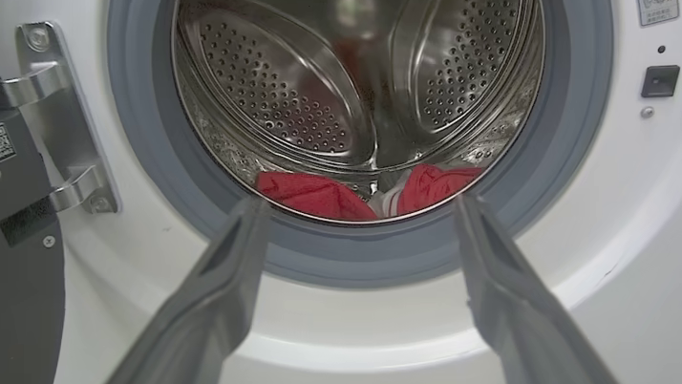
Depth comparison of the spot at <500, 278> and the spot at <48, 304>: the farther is the spot at <48, 304>.
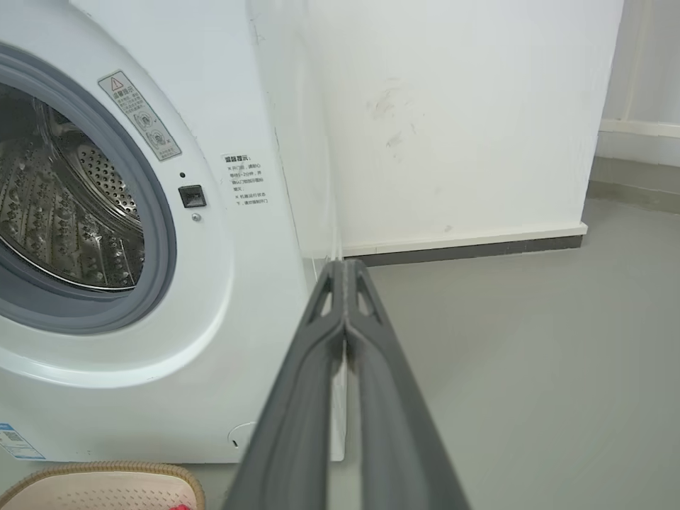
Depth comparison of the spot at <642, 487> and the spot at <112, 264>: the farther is the spot at <112, 264>.
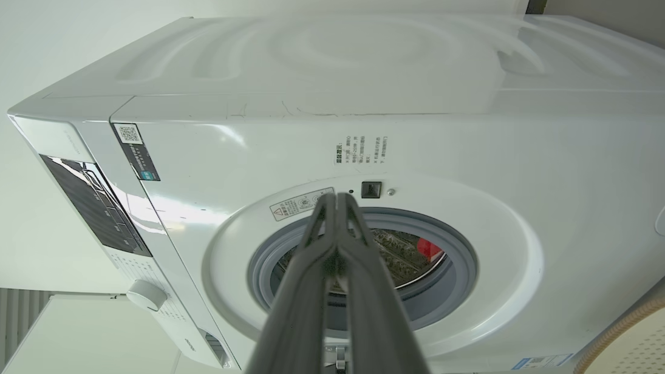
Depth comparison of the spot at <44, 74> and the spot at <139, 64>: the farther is the spot at <44, 74>.
